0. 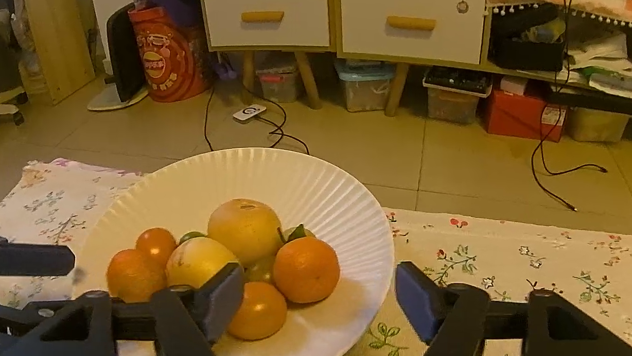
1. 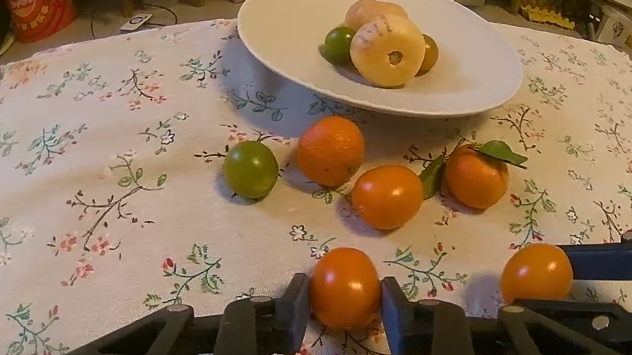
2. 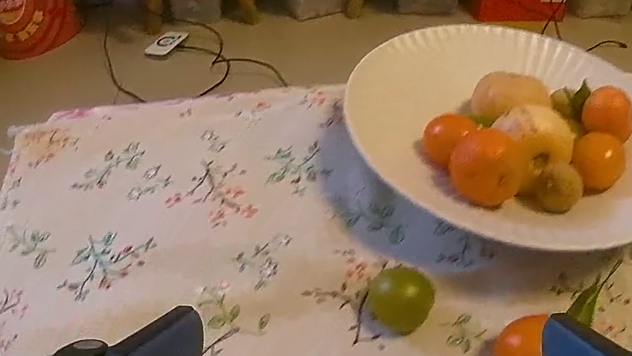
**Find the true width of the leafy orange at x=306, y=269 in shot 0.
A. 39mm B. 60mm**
A. 39mm

